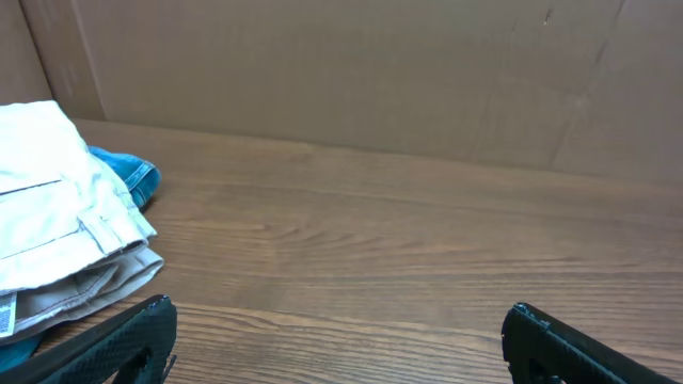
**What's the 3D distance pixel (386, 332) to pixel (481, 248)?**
17.8 cm

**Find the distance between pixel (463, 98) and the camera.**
56.8 cm

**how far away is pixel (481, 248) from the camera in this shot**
40.6 cm

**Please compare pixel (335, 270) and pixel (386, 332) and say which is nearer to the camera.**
Pixel (386, 332)

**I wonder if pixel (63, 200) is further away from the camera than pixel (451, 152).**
No

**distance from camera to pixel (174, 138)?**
58.5 cm

